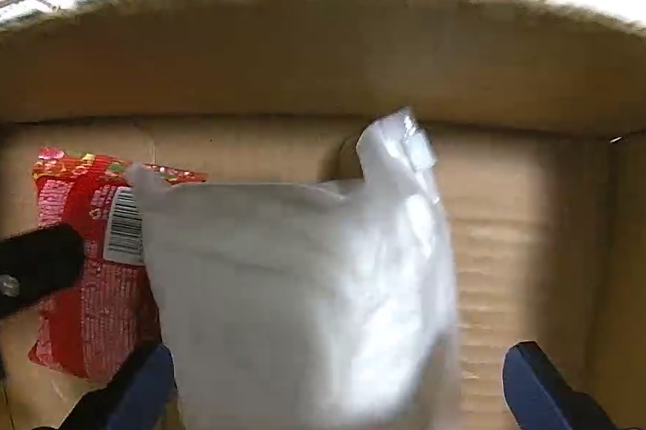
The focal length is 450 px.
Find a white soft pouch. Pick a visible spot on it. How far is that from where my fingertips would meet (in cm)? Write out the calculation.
Where the fingertips would meet: at (340, 345), depth ≈ 12.9 cm
White soft pouch: at (303, 302), depth ≈ 12.6 cm
Ahead = object depth − fingertip depth = 12.6 − 12.9 = -0.3 cm
Right of the fingertips ≈ -1.1 cm
Down from the fingertips ≈ -1.4 cm
Total distance = √(ahead² + right² + down²) = √((-0.3)² + (-1.1)² + (-1.4)²) = 1.8 cm
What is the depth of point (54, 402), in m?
0.208
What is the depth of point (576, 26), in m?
0.070
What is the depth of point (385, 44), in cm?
9.4
